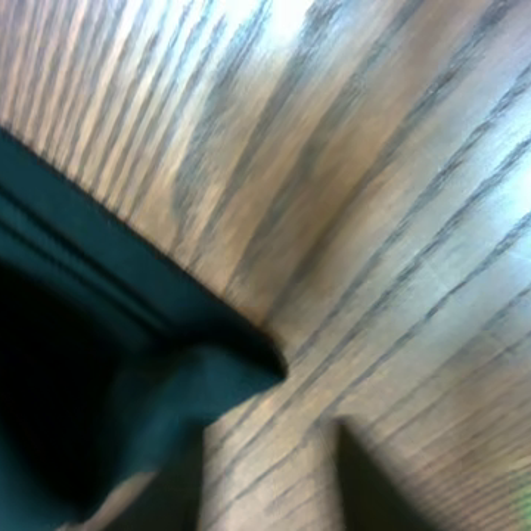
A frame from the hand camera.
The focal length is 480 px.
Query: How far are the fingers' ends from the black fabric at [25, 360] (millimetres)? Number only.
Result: 84
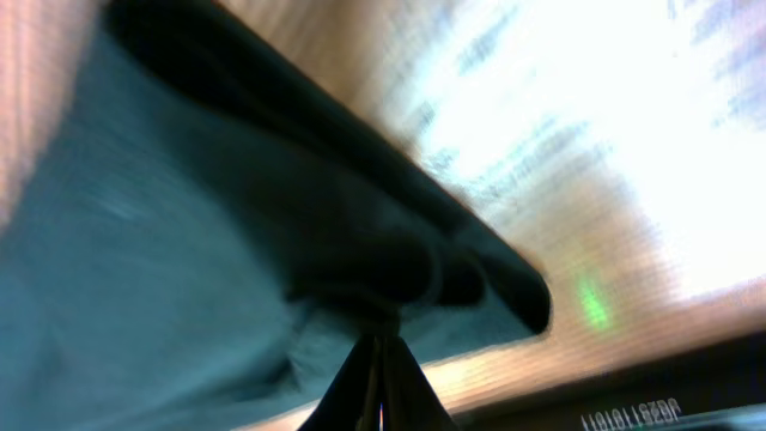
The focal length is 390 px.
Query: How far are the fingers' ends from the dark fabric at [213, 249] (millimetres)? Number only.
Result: 59
